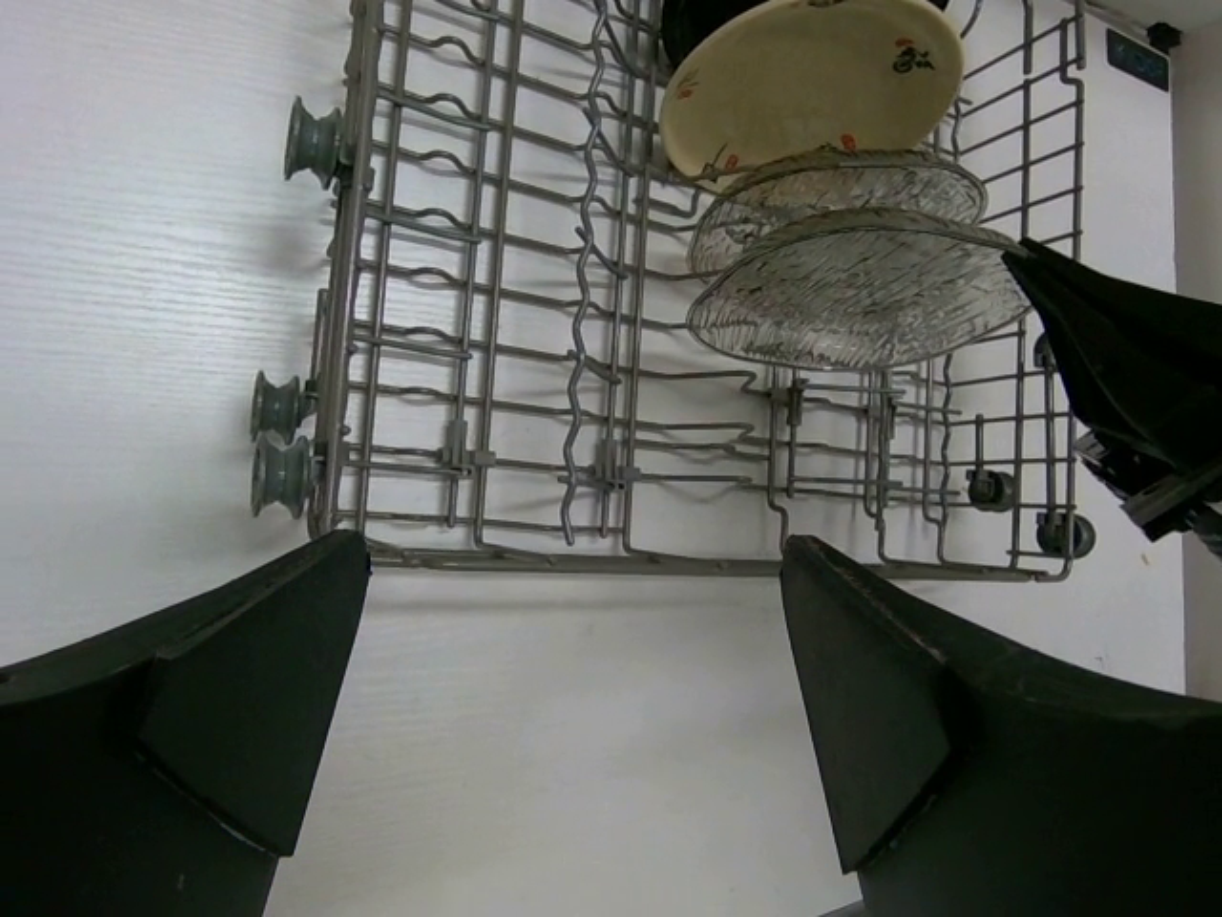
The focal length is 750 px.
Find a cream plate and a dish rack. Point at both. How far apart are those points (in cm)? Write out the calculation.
Cream plate: pixel (795, 77), depth ≈ 38.1 cm
Dish rack: pixel (510, 400), depth ≈ 38.9 cm
Difference in the image plane ≈ 22.0 cm
Depth difference = 38.9 - 38.1 = 0.8 cm
Distance = √(difference in the image plane² + depth difference²) = √(22.0² + 0.8²) = 22.0 cm
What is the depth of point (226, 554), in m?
0.326
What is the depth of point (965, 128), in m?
0.562
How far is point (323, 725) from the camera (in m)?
0.130
